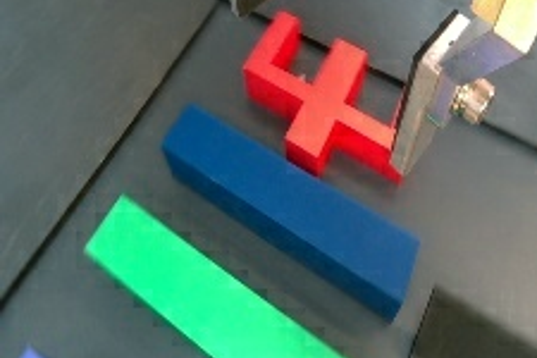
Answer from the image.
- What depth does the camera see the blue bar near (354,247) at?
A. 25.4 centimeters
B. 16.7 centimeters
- A
